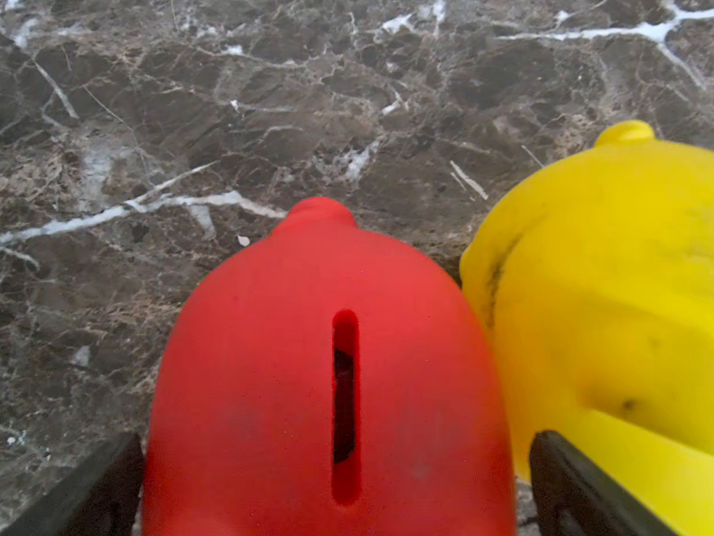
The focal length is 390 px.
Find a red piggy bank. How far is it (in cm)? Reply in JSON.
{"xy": [329, 464], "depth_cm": 7.5}
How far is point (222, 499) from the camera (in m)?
0.073
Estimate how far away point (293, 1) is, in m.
0.234
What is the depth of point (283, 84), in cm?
21.7
